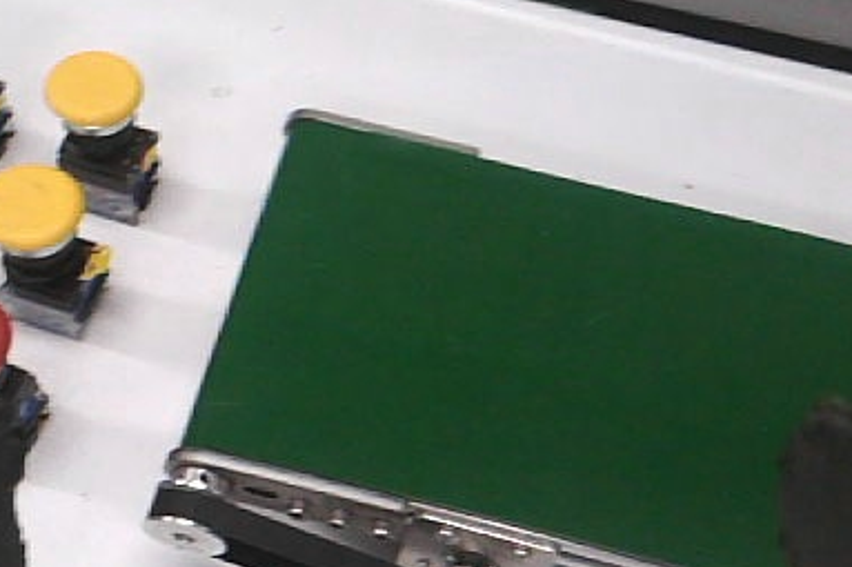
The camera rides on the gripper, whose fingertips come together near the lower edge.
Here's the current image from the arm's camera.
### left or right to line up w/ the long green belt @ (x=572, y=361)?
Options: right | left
right

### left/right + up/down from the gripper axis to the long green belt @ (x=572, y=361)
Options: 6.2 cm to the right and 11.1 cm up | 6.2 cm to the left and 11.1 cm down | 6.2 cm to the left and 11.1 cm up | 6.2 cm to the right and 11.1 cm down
6.2 cm to the right and 11.1 cm down

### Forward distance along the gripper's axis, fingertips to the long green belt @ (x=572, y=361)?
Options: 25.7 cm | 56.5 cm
25.7 cm

